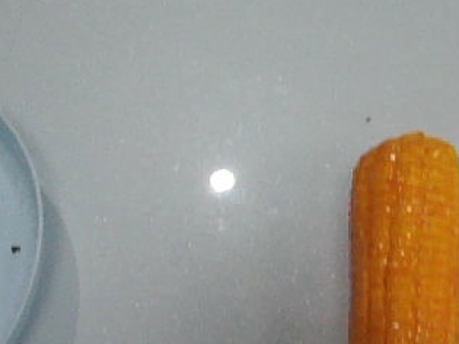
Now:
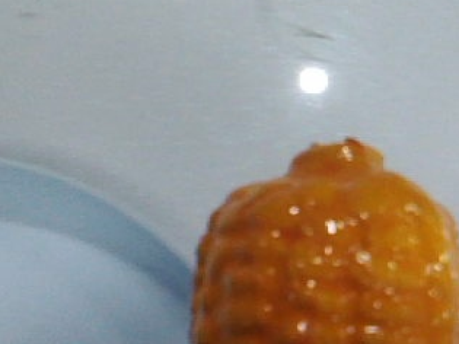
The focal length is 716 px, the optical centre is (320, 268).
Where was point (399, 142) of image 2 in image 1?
[80, 3]
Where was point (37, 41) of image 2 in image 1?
out of view
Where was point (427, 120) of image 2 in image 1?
out of view
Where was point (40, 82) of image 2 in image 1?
out of view
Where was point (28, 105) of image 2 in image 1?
out of view
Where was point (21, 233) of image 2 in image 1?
out of view
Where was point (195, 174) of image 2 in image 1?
out of view
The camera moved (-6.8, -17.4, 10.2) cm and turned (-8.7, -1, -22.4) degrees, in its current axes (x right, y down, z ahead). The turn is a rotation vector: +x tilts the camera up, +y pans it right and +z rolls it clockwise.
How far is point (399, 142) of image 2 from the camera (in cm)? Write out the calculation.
Match in image 1: (80, 3)
Lens distortion: small
Without the rotation = (80, 3) rotated by (8.7, 1, 22.4) degrees = (225, -202)
Disparity in y = -202 - 142 = -344 px
Pixels from centre = -202 - 268 = -470 px
Depth = (focal length * move down - pixels from centre * move ahead) / disparity = (716 * (-17.4) - (-470) * 10.2) / (-344) = (-12458.4 - (-4794)) / (-344) = -7664.4 / (-344) = 22.3 cm
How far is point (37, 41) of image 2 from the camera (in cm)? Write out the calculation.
Match in image 1: out of view, so can't triangulate
Depth by eye: about 22.5 cm
